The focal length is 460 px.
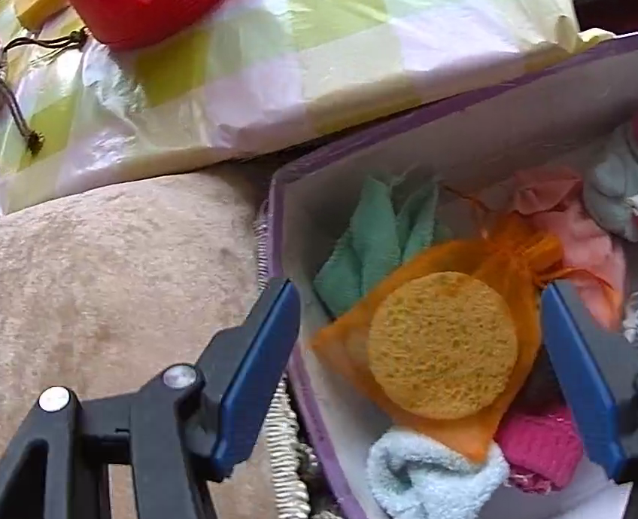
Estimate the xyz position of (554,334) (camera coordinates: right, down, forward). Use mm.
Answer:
(55, 20, 100)

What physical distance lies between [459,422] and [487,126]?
170mm

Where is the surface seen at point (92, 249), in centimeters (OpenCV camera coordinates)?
(-9.5, 0.0, 17.7)

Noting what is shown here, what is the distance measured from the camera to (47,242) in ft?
0.594

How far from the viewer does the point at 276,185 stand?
241mm

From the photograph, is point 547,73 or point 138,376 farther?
point 547,73

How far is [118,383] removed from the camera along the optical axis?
14.4 cm

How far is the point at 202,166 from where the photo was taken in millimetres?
243

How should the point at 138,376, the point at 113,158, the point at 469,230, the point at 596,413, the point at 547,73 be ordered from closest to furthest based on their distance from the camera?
the point at 596,413 → the point at 138,376 → the point at 547,73 → the point at 113,158 → the point at 469,230

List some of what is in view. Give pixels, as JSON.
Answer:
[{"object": "mesh bag", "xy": [453, 324]}]

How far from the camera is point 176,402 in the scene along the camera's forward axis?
0.081m

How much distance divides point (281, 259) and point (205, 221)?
46mm

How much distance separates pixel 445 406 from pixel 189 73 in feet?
0.773

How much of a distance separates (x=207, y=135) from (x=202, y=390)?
0.176 m

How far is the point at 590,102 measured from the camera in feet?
0.832

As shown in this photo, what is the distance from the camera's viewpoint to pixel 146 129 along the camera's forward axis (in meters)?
0.250

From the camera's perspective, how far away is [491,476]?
0.199 metres

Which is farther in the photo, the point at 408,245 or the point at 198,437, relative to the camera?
the point at 408,245
